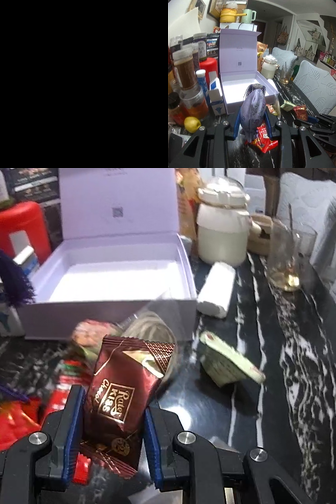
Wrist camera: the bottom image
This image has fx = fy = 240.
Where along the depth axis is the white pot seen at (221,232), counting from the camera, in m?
About 0.382 m.

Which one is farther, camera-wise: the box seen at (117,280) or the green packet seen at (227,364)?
The box.

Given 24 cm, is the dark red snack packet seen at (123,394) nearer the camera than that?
Yes.

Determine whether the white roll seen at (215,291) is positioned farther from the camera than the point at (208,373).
Yes.

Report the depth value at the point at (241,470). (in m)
About 0.072 m.

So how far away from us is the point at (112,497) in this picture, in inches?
About 6.2 in.

